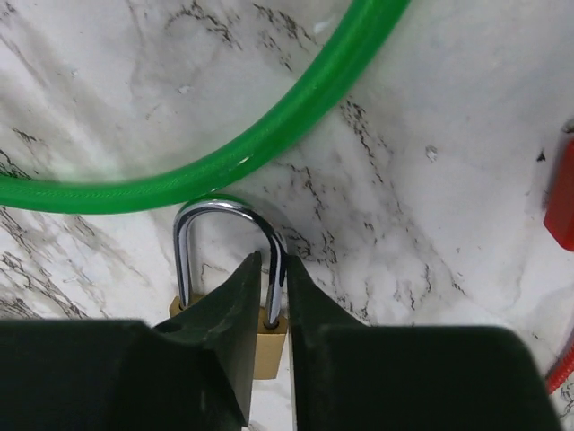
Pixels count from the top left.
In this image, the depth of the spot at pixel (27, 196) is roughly 138 mm.
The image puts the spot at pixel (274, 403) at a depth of 239 mm.
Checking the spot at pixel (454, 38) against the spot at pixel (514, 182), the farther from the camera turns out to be the spot at pixel (514, 182).
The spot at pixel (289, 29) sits 94 mm from the camera.
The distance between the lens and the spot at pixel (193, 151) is 123 mm.
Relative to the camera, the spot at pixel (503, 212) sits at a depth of 122 mm.
